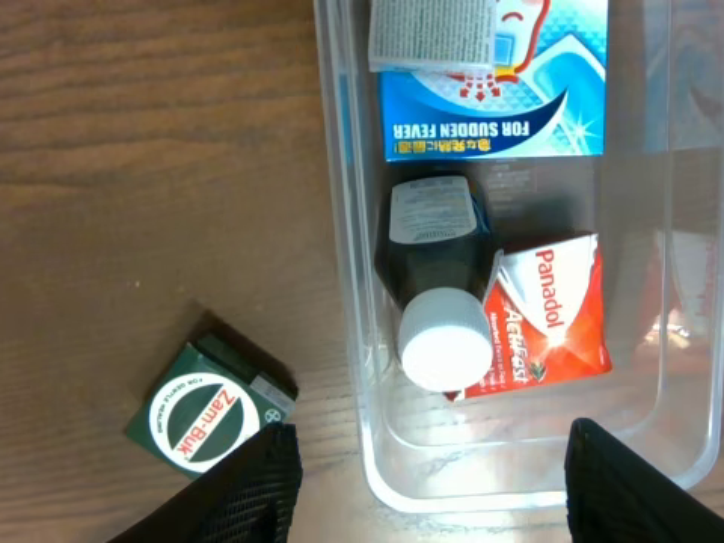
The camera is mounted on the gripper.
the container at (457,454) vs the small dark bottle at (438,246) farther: container
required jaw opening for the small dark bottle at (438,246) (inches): 1.6
